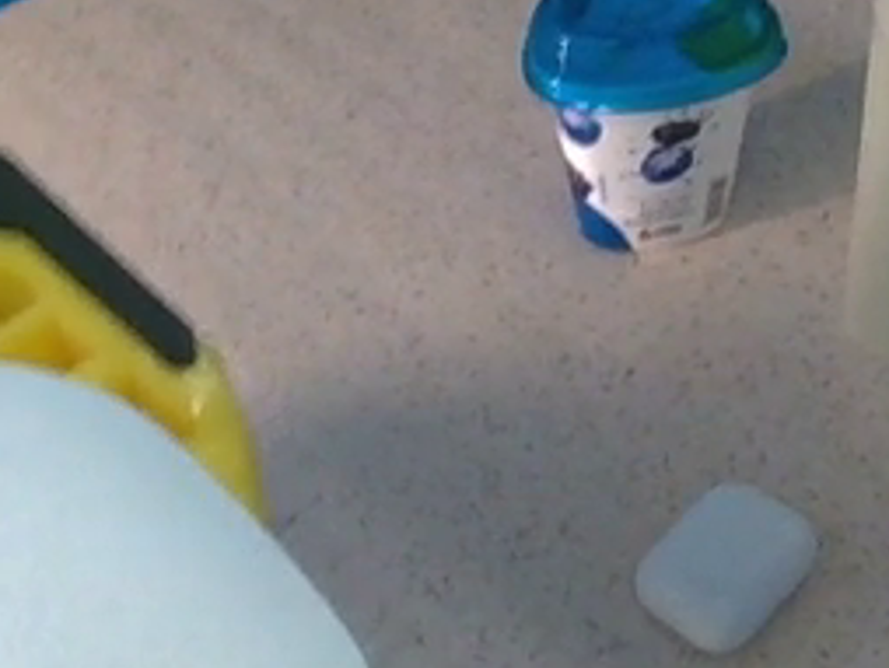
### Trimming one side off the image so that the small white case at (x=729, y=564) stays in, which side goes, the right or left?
left

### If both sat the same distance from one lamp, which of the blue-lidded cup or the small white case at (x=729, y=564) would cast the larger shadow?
the blue-lidded cup

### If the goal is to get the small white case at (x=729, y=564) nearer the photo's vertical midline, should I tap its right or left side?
right

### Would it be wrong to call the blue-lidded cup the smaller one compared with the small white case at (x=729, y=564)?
yes

